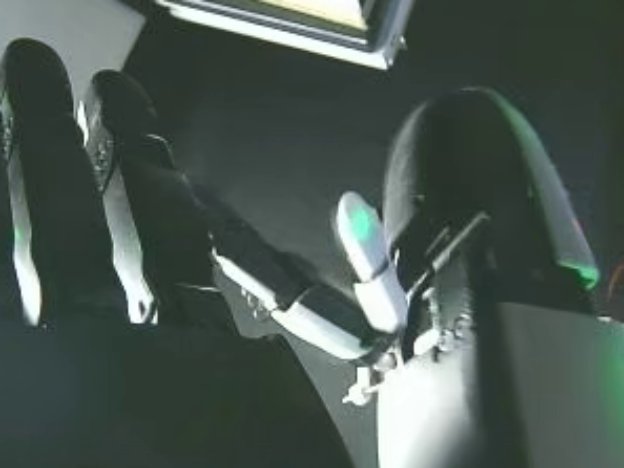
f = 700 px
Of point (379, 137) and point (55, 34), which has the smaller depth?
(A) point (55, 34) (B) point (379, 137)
A
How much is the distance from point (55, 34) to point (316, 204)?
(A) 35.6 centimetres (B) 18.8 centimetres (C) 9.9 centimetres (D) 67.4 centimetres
A
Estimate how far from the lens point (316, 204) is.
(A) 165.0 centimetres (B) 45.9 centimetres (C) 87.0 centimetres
C
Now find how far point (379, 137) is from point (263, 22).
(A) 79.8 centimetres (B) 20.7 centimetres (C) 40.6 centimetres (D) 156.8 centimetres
C
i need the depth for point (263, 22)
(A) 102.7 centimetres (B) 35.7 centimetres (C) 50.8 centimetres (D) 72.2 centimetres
C
